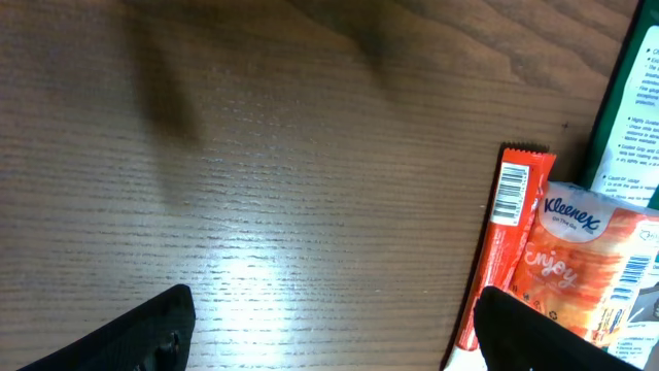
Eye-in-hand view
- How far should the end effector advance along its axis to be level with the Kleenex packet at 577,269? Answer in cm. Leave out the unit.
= 6.4
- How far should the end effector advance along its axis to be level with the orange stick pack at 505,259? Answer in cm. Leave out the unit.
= 8.2
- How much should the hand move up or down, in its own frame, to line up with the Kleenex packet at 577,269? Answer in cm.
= 4.2 down
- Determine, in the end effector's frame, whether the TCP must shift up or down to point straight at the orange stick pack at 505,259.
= down
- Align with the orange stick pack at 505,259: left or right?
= right
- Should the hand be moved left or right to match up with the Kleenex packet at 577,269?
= right
